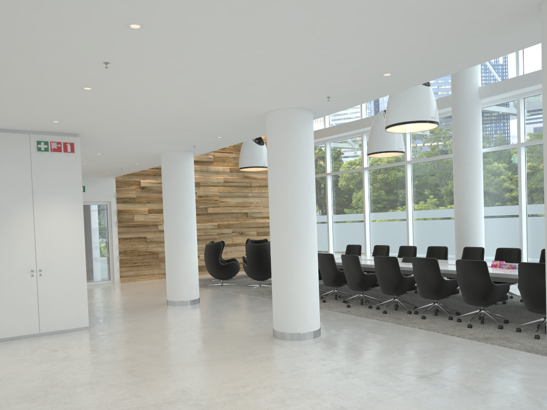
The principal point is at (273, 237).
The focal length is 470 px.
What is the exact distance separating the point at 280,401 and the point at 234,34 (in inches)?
123

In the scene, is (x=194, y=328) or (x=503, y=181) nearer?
(x=194, y=328)

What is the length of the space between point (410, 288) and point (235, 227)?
350 inches

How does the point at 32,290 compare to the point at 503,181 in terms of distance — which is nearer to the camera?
the point at 32,290

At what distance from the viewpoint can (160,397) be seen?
4.41 metres

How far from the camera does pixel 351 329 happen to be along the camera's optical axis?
6915mm

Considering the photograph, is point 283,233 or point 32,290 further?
point 32,290

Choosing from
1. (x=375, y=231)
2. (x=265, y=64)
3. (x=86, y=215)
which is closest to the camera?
(x=265, y=64)

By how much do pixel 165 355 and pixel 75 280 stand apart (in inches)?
98.7

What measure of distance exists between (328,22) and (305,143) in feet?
9.00

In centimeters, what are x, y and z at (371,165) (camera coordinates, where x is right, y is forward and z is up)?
(300, 1449, 220)

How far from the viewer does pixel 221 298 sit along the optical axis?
33.6 ft

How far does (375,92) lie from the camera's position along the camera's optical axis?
5658 millimetres

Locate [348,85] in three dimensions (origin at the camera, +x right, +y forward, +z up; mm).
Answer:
(835, 5306, 1711)

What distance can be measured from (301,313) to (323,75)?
3.07 meters

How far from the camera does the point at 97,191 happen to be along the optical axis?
534 inches

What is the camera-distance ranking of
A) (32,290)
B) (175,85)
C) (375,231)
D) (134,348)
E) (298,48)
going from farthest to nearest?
(375,231), (32,290), (134,348), (175,85), (298,48)

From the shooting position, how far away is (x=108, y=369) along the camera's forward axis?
5345 millimetres

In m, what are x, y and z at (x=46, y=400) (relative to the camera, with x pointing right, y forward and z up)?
(-2.13, 4.44, -1.53)

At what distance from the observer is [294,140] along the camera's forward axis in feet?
20.6

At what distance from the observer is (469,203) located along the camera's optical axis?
11.0 meters

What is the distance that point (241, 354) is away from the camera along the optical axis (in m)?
5.79

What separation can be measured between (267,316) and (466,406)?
4.49 metres
